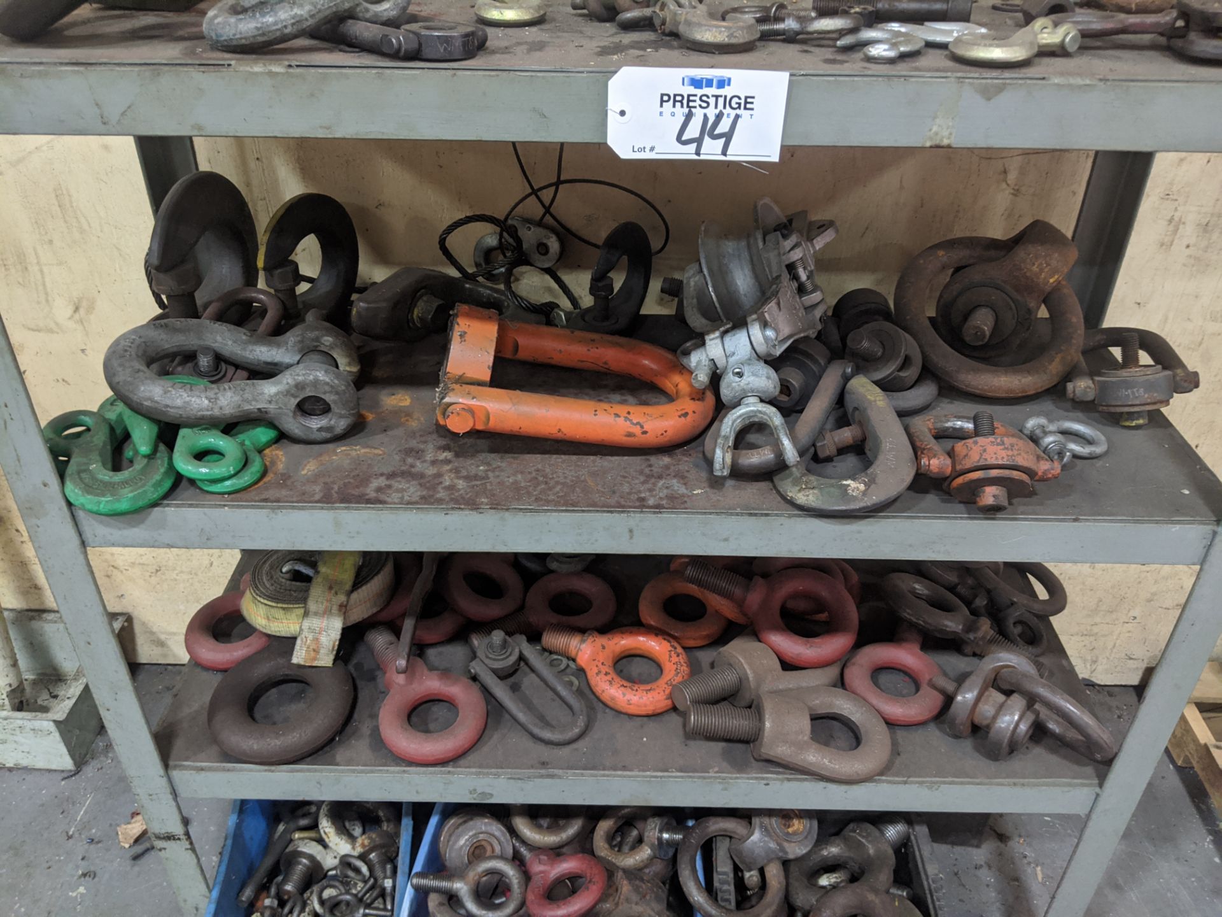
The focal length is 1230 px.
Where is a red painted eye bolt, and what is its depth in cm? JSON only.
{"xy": [781, 598], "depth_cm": 133.3}
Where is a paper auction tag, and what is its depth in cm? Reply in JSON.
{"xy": [697, 113], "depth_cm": 90.9}
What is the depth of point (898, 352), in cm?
117.7
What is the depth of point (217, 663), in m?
1.331
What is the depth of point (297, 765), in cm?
121.4
